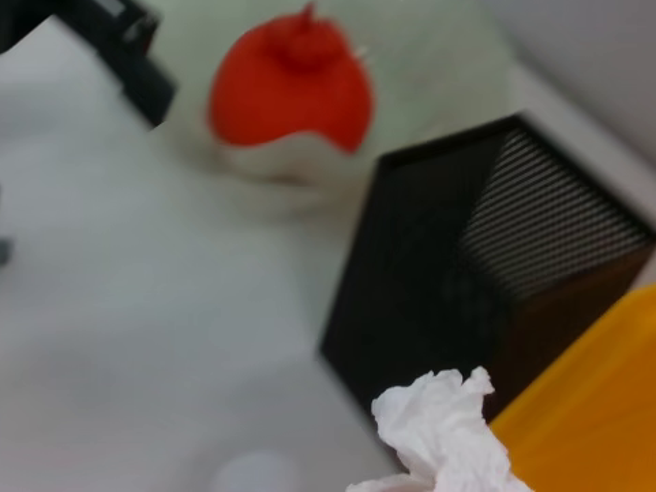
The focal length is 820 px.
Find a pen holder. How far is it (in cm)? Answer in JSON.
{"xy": [476, 260], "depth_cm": 26.0}
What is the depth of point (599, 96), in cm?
51.7
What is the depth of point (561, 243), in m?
0.315
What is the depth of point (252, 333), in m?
0.364
